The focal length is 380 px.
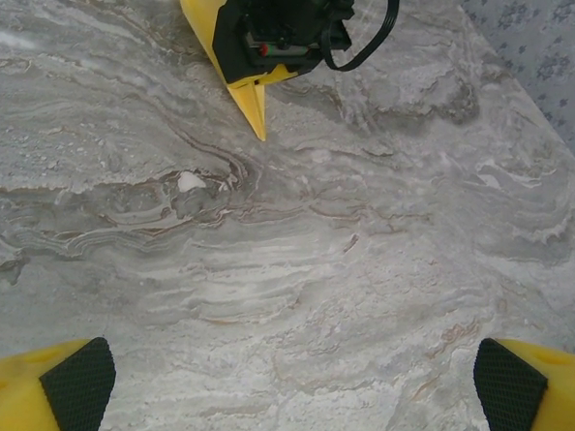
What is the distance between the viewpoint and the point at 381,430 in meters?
0.276

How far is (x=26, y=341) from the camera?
0.219m

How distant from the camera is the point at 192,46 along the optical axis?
37.1 cm

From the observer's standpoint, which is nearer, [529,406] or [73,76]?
[529,406]

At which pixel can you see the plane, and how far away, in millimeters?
[250, 91], 347 millimeters

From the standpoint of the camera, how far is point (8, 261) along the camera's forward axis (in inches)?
9.16

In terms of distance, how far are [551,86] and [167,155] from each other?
0.637 meters

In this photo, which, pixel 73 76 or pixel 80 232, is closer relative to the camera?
pixel 80 232

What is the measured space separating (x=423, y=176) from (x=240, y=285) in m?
0.248

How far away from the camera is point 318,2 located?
252mm

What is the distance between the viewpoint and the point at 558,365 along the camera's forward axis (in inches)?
2.87

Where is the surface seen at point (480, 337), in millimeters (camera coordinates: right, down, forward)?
(180, 114, 350)

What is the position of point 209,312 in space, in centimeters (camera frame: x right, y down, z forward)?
(-5.5, 6.8, 26.6)

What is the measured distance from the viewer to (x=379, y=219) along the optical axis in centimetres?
36.6

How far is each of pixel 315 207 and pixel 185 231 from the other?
4.64 inches

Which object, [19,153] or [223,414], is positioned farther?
[19,153]

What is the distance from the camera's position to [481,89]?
0.555m

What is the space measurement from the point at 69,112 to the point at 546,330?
0.489 metres
